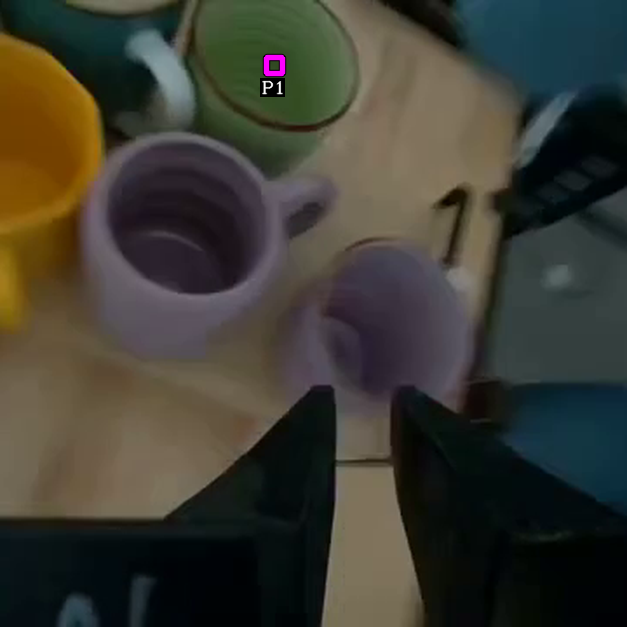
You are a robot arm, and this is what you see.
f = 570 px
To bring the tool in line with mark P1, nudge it left.
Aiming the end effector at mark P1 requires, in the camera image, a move up.
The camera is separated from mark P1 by 304 mm.
